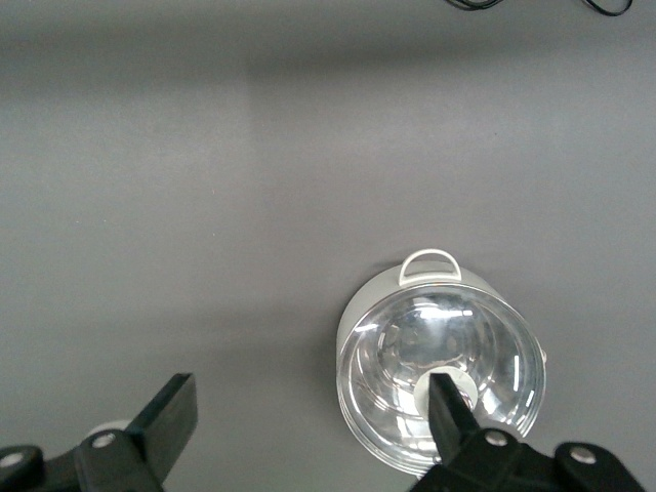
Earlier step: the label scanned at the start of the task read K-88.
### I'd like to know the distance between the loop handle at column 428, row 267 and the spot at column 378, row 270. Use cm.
about 10.8 cm

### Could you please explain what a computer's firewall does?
A firewall monitors network traffic and blocks connections that its rules don't allow.

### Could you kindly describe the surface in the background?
A plain grey surface

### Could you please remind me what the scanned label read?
K-88

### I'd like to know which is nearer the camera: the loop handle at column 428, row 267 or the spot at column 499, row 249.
the loop handle at column 428, row 267

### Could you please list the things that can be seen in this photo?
There is a pale pot with a clear lid, two dark gripper fingers and a bit of black cable.

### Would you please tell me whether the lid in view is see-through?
Yes, the lid is see-through.

